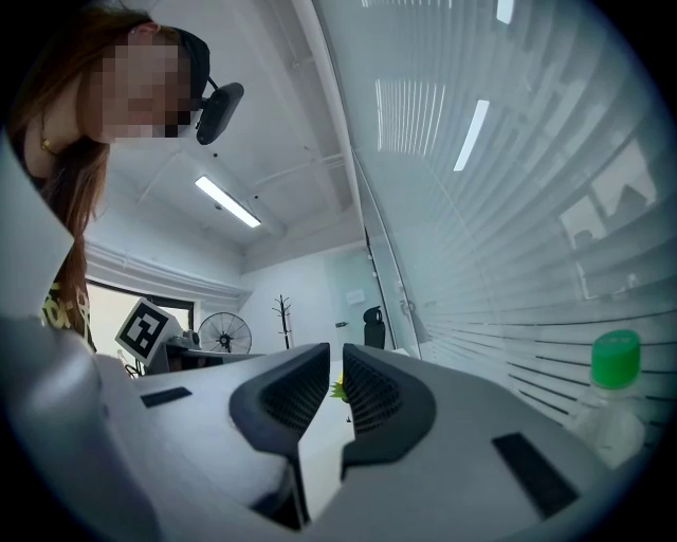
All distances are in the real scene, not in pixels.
Input: Please determine how far apart the spot at [439, 134] and the spot at [435, 244] are.
Output: 25 cm.
Input: Does the spot at [206, 282] sit beyond the 470 cm mark from the camera? Yes or no?
Output: No.
Input: Looking at this photo, what's the depth of the spot at [439, 134]?
Output: 21 cm.
Input: Which one's nearer, the spot at [236, 268] or the spot at [231, 155]?
Output: The spot at [231, 155].
Input: What is the distance between the camera and the spot at [330, 241]?
Output: 307 cm.
Input: Please report the distance between the lens and the spot at [404, 134].
Output: 33 cm.
Input: What distance separates the spot at [435, 244] from the camera?
Output: 37 cm.
